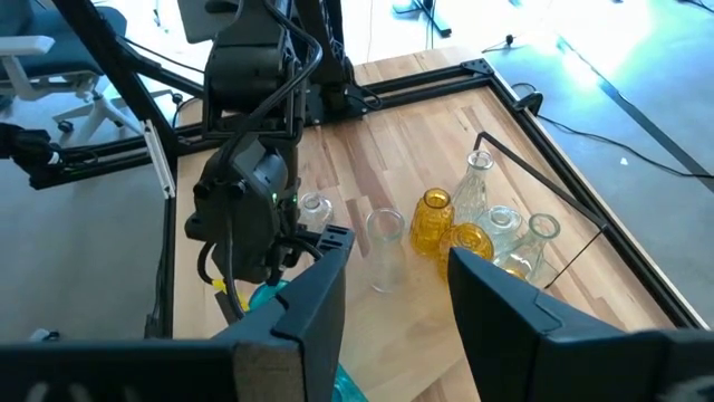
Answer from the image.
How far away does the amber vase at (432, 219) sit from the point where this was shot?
49.8 centimeters

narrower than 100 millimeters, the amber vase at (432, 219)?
yes

